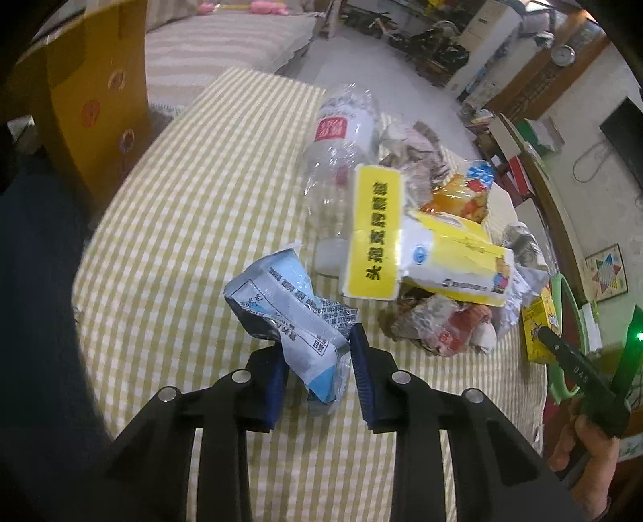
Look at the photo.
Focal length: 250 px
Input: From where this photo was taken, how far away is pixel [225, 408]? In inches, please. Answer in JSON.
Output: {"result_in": 2.4}
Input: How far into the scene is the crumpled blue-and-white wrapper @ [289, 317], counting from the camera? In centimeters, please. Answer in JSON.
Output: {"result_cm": 10.1}
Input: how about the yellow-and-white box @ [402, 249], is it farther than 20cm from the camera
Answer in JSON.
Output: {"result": false}
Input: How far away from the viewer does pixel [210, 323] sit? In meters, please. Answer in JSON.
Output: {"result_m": 0.134}
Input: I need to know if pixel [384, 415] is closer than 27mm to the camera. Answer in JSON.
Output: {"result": false}
